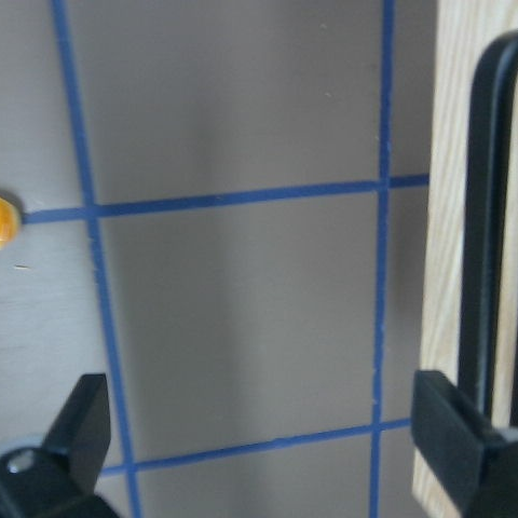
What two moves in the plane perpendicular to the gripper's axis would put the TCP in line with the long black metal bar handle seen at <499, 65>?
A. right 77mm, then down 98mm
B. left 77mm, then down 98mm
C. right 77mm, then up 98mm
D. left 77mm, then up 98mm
C.
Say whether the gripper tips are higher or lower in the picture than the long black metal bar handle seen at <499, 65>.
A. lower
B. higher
A.
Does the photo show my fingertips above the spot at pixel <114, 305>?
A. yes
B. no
B.
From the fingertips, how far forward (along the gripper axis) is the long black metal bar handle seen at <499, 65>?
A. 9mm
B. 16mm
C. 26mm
C.
